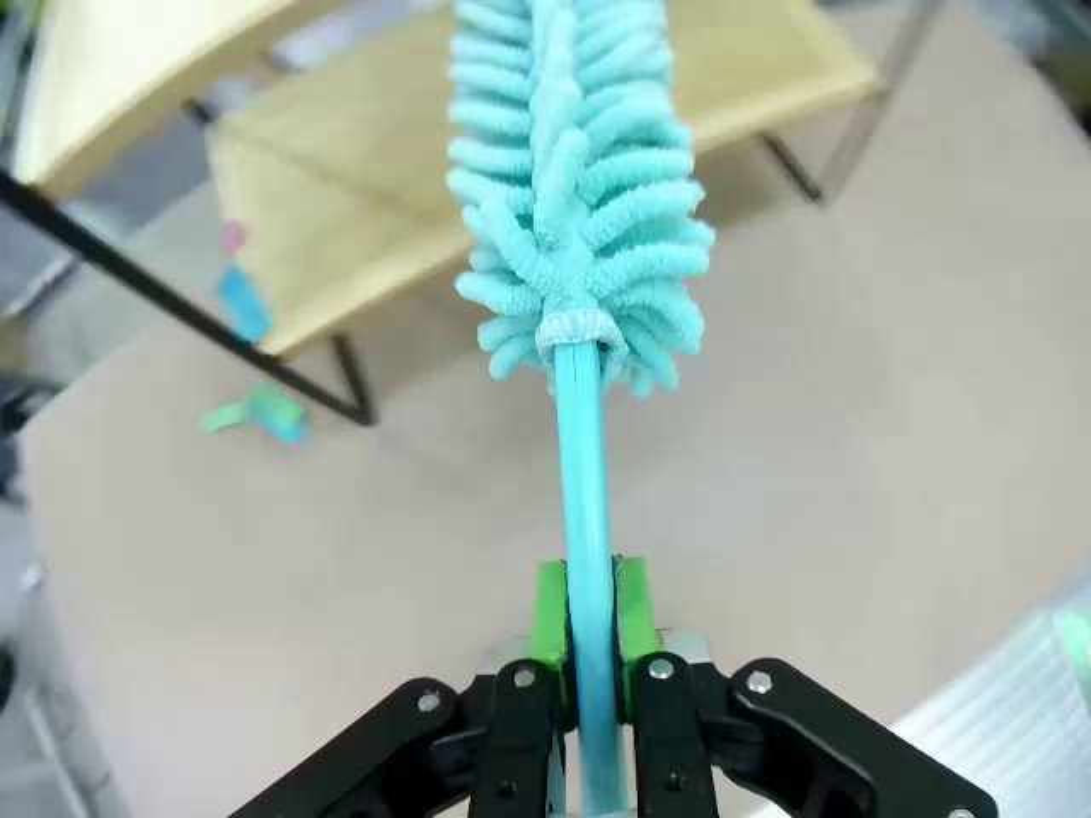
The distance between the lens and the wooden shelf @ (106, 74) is fourteen centimetres.
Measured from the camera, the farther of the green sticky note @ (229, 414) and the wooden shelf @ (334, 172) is the green sticky note.
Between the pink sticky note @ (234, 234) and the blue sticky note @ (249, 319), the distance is six centimetres.
